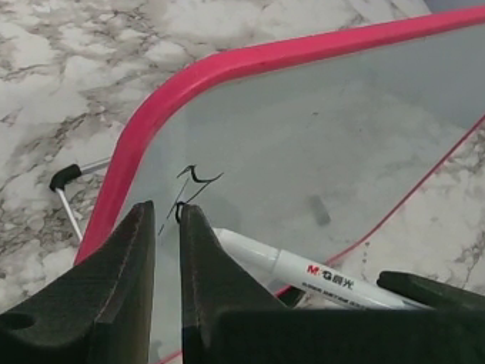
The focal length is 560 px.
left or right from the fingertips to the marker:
right
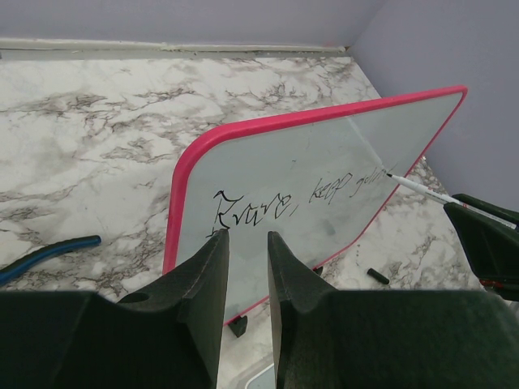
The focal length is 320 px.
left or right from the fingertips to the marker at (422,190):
right
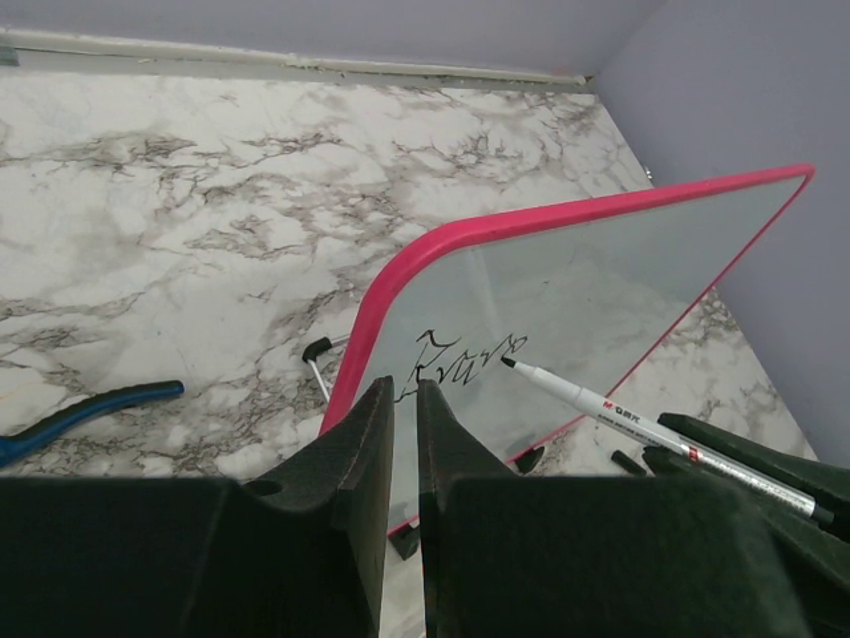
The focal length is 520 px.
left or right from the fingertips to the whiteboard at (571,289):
right
